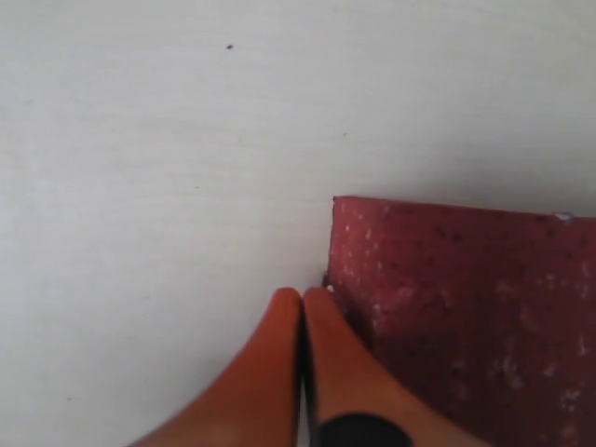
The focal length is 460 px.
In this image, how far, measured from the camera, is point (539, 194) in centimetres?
16.0

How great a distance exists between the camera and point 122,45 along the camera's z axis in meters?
0.134

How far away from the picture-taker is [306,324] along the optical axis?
0.096 m

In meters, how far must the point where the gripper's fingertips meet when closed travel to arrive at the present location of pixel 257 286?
0.028

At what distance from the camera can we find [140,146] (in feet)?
0.447

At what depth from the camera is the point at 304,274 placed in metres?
0.146

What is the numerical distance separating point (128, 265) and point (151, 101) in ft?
0.162

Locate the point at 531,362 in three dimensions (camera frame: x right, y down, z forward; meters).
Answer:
(0.052, 0.035, 0.102)

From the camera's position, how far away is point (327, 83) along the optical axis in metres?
0.145

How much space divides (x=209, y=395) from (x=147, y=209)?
7.8 cm

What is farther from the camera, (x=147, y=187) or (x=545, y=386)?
(x=147, y=187)

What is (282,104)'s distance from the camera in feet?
0.469

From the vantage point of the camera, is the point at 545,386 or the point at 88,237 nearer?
the point at 545,386

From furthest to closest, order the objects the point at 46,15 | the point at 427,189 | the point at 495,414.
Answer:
the point at 427,189, the point at 46,15, the point at 495,414

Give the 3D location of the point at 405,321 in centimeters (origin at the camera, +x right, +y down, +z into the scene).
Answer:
(2.3, 2.5, 9.8)

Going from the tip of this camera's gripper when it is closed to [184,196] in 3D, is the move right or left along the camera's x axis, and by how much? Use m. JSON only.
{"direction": "left", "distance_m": 0.035}

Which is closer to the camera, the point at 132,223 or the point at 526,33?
the point at 132,223

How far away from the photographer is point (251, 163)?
14.2cm

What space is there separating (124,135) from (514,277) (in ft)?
0.362

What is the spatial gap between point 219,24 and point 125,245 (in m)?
0.072

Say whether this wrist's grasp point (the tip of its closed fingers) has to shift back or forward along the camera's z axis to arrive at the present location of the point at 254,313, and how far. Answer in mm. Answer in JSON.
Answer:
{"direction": "forward", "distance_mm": 24}

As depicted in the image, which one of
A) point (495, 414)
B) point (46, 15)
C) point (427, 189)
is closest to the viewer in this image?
point (495, 414)

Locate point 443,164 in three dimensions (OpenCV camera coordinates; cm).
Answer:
(4.9, -1.3, 15.3)

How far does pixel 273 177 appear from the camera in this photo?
0.143 metres

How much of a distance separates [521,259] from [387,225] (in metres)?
0.031

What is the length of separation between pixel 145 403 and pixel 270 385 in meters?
0.083

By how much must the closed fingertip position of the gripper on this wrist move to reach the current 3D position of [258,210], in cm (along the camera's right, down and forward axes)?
(-1.4, -2.9, 2.3)
